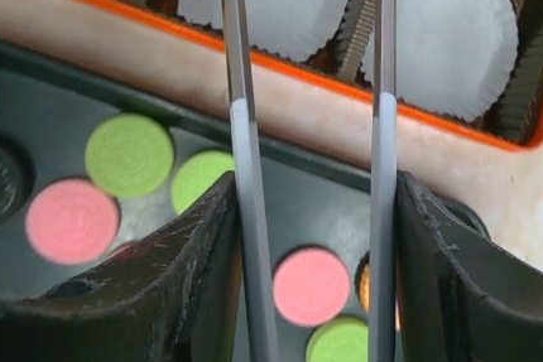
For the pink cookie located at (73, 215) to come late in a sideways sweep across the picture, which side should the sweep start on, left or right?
Right.

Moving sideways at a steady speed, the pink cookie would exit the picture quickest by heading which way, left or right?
Left.

